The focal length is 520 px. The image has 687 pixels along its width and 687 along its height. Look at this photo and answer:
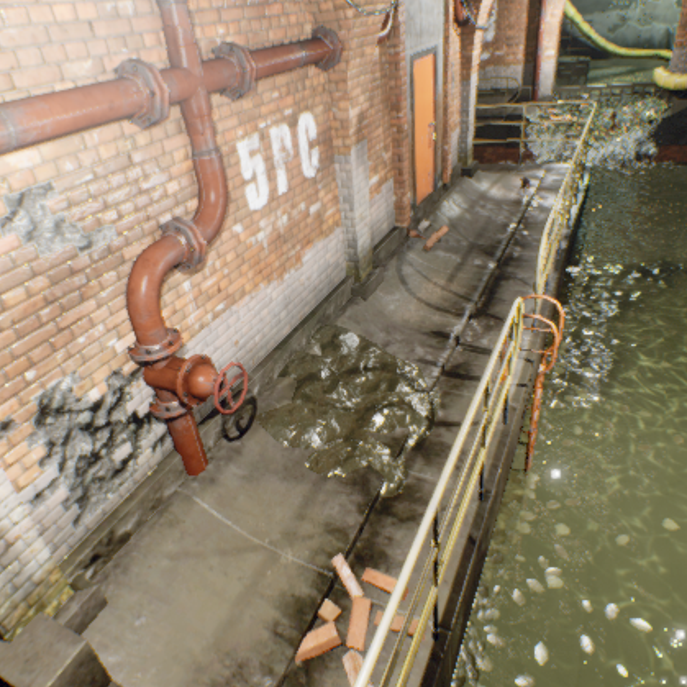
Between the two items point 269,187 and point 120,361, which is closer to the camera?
point 120,361

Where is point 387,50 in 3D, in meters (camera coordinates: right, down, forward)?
(0.54, -3.75, 6.78)

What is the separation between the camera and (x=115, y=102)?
295 cm

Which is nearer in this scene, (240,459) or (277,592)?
(277,592)

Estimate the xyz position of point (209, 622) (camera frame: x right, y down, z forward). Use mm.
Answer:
(-914, 1876, 3466)

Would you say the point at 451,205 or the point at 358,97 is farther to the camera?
the point at 451,205

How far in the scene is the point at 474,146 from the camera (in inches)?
682

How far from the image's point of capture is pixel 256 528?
4068mm

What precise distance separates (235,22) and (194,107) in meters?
1.01

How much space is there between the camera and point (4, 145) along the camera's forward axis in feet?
7.99

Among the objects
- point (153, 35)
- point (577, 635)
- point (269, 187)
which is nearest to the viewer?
point (153, 35)

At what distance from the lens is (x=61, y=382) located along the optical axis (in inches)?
123

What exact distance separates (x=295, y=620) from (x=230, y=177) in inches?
133

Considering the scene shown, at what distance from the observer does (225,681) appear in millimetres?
3183

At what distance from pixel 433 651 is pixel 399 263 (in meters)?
5.21

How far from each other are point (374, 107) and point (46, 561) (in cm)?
604

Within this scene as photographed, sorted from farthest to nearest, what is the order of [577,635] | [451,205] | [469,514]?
1. [451,205]
2. [577,635]
3. [469,514]

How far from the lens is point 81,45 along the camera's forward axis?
2916mm

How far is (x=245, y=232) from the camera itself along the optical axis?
4604 millimetres

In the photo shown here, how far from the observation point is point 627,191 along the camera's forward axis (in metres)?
16.3

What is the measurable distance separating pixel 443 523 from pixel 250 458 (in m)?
2.00

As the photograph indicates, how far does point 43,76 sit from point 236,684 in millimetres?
3690

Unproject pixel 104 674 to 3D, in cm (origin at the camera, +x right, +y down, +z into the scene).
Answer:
(-143, 196, 301)
